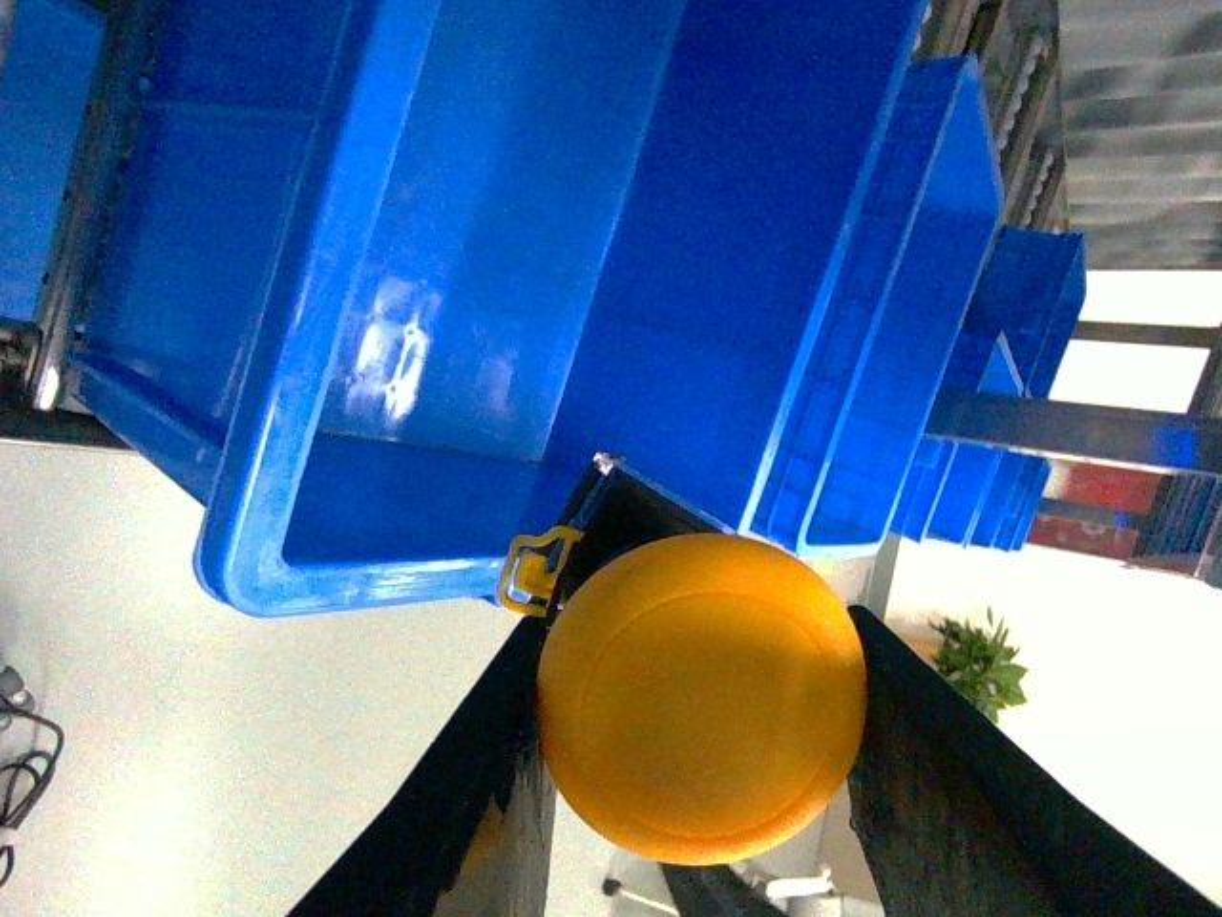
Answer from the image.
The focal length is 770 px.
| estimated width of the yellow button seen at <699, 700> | 3.3 cm |
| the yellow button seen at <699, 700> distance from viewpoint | 8.0 cm |
